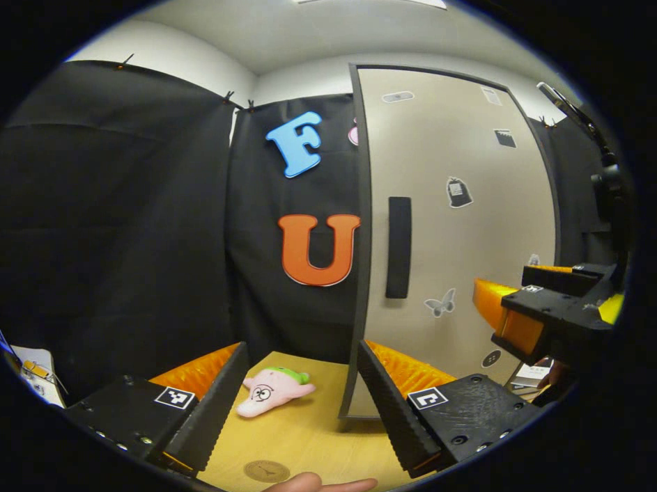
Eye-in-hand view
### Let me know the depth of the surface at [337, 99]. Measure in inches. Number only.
31.1

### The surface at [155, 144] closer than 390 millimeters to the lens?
No

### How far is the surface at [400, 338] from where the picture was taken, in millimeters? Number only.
290

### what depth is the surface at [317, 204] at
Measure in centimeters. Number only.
81.6

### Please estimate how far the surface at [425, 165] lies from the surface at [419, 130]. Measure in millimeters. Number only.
70

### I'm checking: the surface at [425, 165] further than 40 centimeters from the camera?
No

